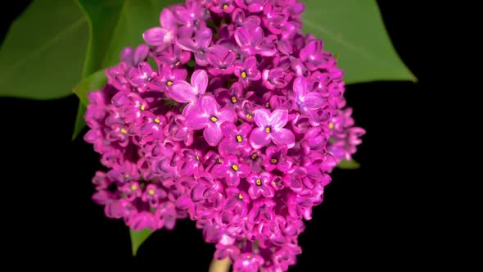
Estimate, in the real 3D scene, the distance from the individual lilac floret located at x=209, y=118 to the green leaf located at x=83, y=97.
[A] 8.1 inches
[B] 5.6 inches
[C] 3.9 inches
[D] 2.7 inches
=> D
